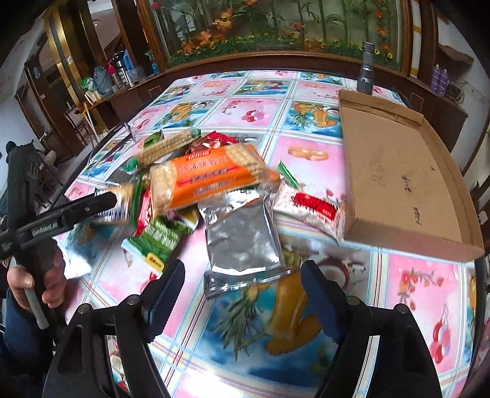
[request] If the robot turned its wrist camera as little as possible so that the brown cardboard box seen at column 385, row 208 ended up dead centre, would it turn left or right?
[reply] Right.
[request] Is less or more of the brown cardboard box seen at column 385, row 208 found on the photo's right half than on its left half?
[reply] More.
